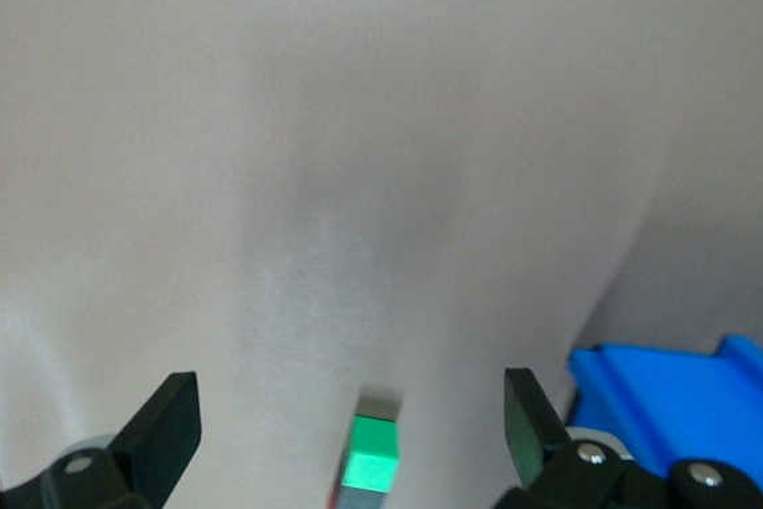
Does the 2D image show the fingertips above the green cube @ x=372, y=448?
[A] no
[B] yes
B
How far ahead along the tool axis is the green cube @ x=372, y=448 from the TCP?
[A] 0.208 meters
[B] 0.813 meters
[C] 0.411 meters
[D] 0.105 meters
A
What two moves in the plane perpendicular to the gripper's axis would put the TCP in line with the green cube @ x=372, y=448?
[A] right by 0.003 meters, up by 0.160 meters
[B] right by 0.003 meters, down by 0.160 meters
B
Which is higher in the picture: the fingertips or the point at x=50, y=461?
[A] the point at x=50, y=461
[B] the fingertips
B
